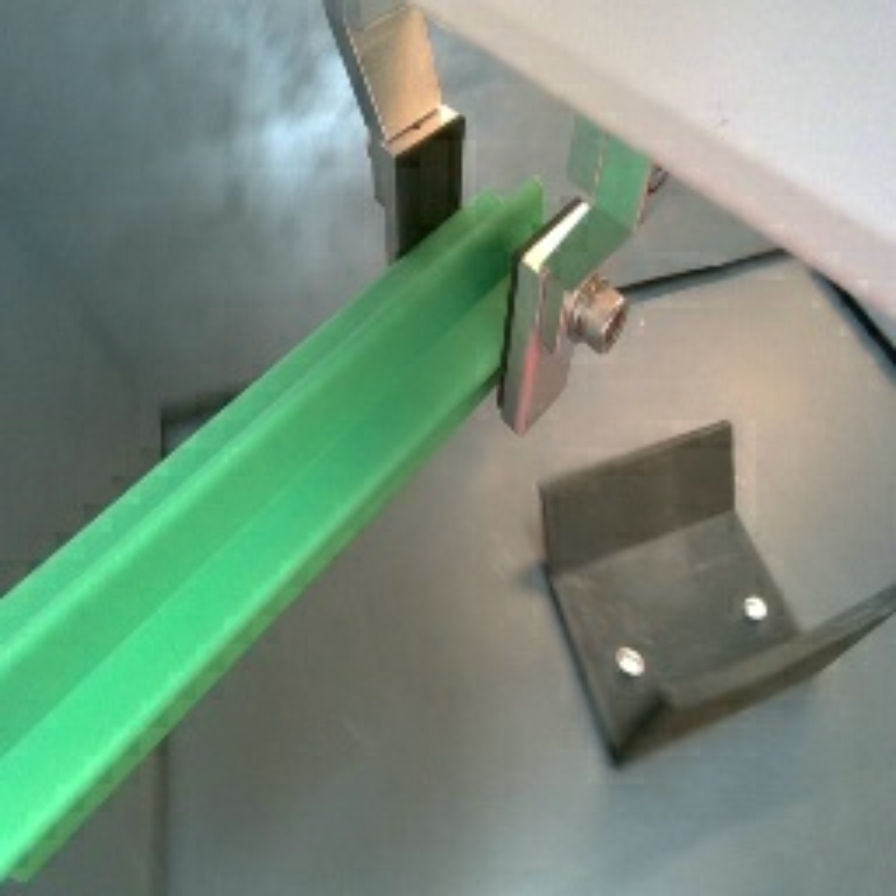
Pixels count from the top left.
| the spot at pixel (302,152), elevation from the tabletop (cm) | 8.2 |
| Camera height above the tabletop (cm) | 27.6 |
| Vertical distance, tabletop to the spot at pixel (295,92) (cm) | 10.1 |
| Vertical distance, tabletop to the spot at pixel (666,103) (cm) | 24.4 |
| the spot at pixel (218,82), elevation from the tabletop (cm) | 10.8 |
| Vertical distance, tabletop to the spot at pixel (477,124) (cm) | 8.0 |
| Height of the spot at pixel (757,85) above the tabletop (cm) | 24.7 |
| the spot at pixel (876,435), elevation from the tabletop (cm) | 0.0 |
